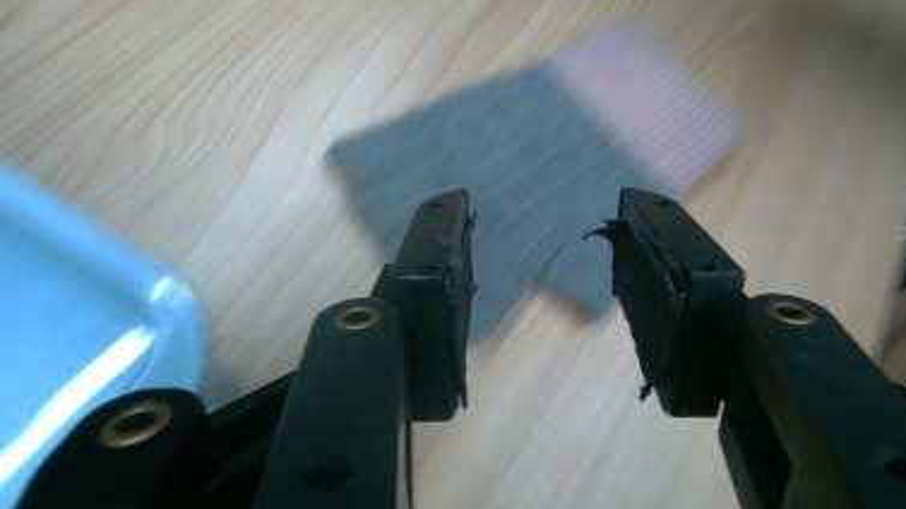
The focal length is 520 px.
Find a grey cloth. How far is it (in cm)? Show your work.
Pixel: (503, 140)
Opposite edges: (417, 111), (609, 307)
Size in pixels = √((609 − 417)² + (307 − 111)²) = 274 px
Actual size ≈ 12.0 cm
Depth = focal length × actual size ÷ size in pixels = 520 × 12.0 ÷ 274 = 22.8 cm
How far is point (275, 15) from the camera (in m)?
0.234
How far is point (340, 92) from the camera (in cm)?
22.6
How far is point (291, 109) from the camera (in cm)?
21.6
